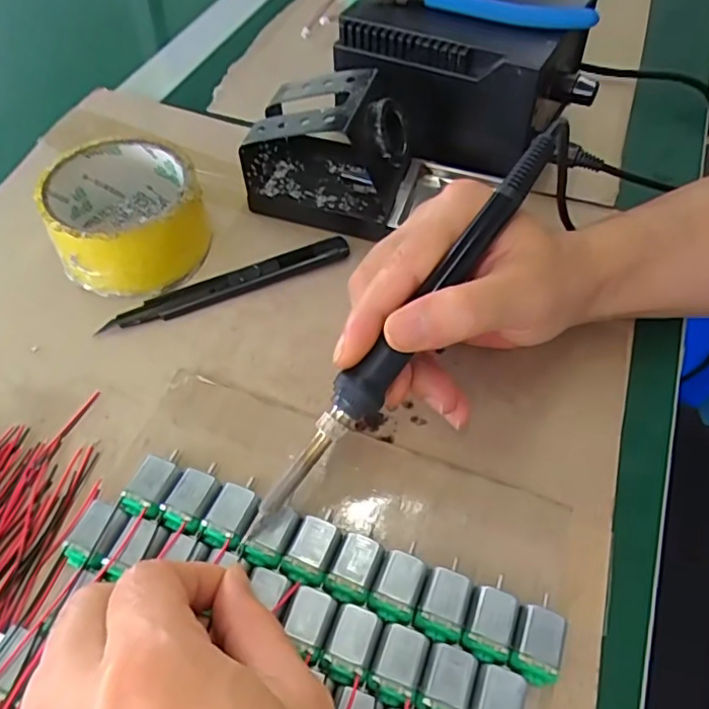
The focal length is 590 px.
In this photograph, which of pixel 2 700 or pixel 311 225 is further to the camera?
pixel 311 225

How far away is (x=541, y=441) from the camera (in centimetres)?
29.5

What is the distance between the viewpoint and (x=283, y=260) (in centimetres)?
34.9

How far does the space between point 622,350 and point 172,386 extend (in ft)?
0.800

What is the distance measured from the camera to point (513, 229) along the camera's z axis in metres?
0.254

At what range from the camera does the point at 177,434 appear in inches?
11.39

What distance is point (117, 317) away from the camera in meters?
0.327

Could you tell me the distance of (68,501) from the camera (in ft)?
0.886

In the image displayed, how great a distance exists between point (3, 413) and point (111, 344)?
0.061m

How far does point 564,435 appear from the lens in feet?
0.976

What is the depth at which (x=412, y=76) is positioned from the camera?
1.213ft

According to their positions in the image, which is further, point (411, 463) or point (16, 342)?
point (16, 342)

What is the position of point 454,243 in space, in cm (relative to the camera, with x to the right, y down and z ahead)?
(4.3, -4.8, 25.2)

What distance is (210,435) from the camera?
11.40 inches

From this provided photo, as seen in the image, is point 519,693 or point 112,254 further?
point 112,254

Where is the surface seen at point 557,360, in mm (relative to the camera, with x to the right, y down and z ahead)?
(110, 3, 319)

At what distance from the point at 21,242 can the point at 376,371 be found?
0.817ft

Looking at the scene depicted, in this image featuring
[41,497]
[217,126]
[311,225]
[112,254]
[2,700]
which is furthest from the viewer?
[217,126]

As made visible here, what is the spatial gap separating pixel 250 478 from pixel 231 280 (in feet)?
0.397

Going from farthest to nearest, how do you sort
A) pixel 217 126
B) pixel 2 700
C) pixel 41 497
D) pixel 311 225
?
pixel 217 126
pixel 311 225
pixel 41 497
pixel 2 700

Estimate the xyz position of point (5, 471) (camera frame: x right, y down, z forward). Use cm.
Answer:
(-16.5, 5.5, 27.7)

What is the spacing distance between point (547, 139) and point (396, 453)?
0.517 feet

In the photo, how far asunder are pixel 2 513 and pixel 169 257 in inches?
6.00
